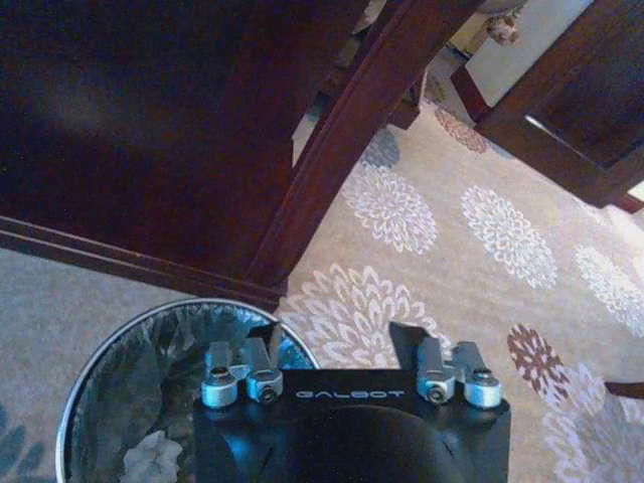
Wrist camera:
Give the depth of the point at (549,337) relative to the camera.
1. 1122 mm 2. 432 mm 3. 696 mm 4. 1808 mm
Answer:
1. 1122 mm
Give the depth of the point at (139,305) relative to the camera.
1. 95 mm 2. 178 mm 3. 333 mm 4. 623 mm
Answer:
4. 623 mm
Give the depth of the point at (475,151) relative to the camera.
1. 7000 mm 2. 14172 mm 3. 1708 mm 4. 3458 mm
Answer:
3. 1708 mm
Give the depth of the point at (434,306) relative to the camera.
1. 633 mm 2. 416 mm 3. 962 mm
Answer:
3. 962 mm
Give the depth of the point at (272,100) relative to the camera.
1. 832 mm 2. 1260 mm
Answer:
1. 832 mm
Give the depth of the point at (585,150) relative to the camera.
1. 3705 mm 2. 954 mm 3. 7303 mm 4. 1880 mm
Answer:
4. 1880 mm
